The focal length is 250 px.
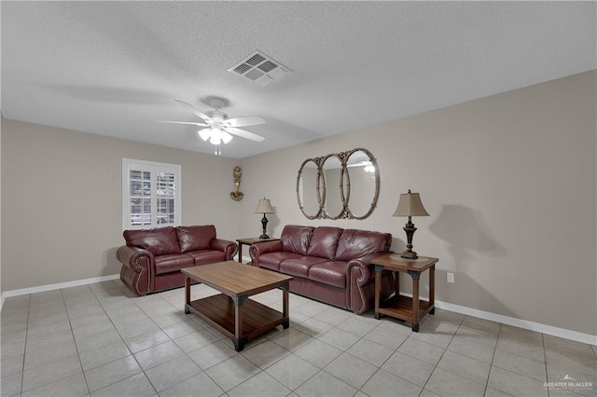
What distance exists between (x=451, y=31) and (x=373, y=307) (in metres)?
2.88

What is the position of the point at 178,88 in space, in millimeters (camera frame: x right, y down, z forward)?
(-1250, -1153, 2637)

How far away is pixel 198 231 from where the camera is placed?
482cm

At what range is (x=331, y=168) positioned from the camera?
175 inches

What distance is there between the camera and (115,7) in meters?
1.60

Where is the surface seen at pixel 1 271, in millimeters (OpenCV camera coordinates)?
(-4142, 1021, 3525)

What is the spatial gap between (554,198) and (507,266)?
814 mm

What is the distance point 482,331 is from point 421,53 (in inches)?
108

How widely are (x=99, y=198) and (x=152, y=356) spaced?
3.39m

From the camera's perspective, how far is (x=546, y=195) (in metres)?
2.56

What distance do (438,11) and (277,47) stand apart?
114cm

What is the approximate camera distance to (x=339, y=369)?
199 cm

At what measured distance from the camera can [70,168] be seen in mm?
4109

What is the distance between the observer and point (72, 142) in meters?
4.13

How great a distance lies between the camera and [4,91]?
2.75m

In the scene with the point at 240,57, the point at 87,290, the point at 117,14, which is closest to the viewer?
the point at 117,14

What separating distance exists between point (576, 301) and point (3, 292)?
6836 millimetres

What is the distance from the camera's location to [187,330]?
262 cm

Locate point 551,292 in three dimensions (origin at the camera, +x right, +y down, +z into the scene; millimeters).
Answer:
(2522, 933, 2518)

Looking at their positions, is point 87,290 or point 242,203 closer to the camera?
point 87,290

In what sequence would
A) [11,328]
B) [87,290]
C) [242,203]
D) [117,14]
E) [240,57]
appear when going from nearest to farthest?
[117,14]
[240,57]
[11,328]
[87,290]
[242,203]

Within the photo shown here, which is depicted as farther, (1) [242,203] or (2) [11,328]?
(1) [242,203]

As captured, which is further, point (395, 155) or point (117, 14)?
point (395, 155)
